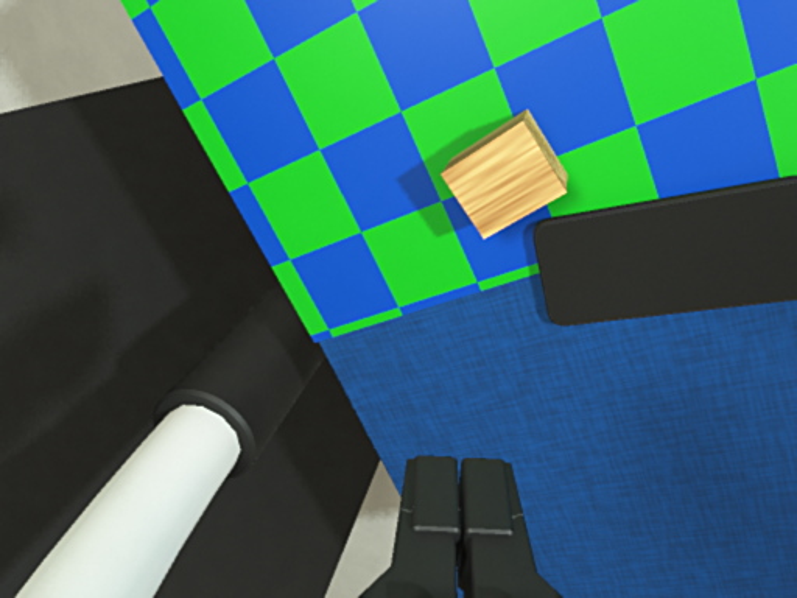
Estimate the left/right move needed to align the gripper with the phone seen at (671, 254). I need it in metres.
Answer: right by 0.129m
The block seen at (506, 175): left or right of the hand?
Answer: right
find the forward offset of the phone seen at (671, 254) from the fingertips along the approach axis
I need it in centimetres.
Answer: 21.0cm
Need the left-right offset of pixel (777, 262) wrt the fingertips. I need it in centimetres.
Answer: right by 18.0cm
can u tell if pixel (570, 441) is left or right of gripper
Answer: right
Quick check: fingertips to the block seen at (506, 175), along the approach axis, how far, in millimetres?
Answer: 210mm
